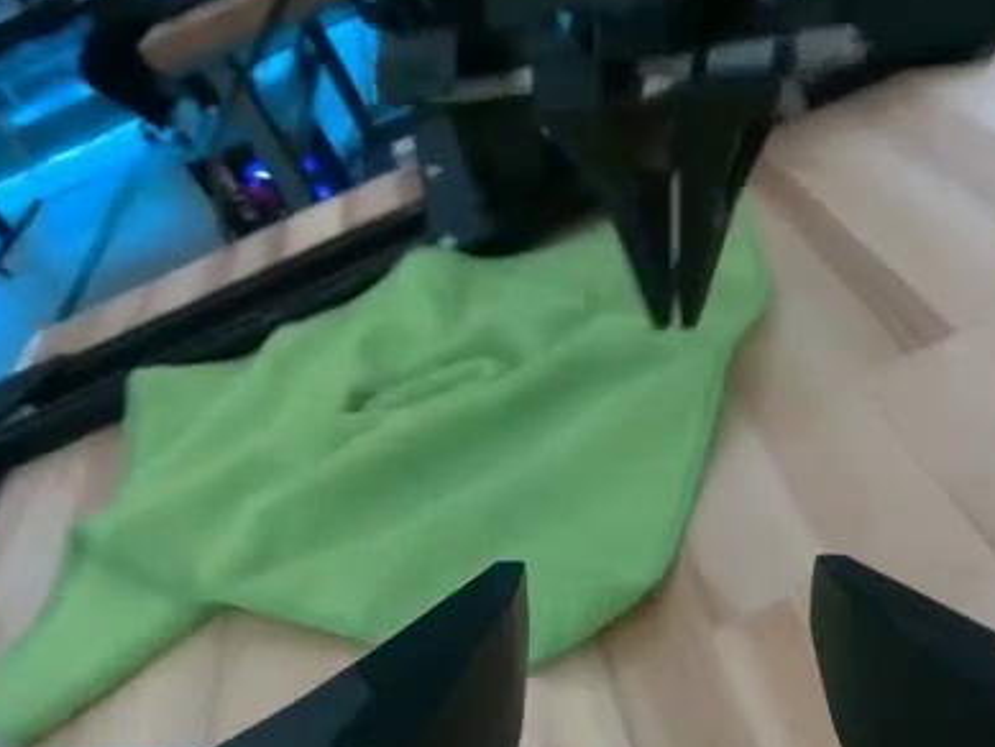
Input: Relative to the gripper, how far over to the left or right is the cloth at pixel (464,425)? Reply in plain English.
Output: The side-to-side move that centers the gripper on the cloth at pixel (464,425) is 6.3cm left.
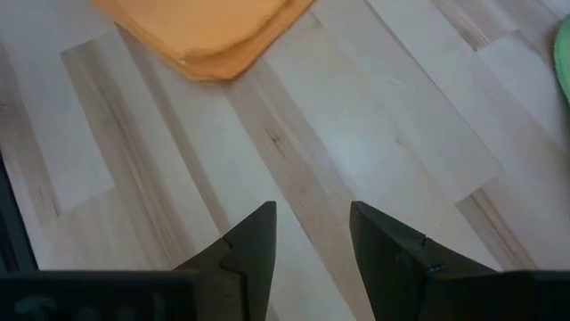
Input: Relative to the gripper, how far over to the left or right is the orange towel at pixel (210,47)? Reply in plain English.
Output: The side-to-side move that centers the gripper on the orange towel at pixel (210,47) is 6.4cm left.
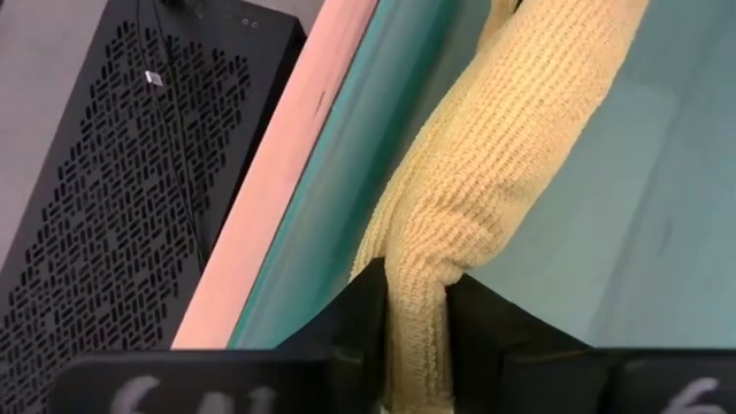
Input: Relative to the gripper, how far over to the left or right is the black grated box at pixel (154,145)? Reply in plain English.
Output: The side-to-side move that centers the gripper on the black grated box at pixel (154,145) is 24.2cm left.
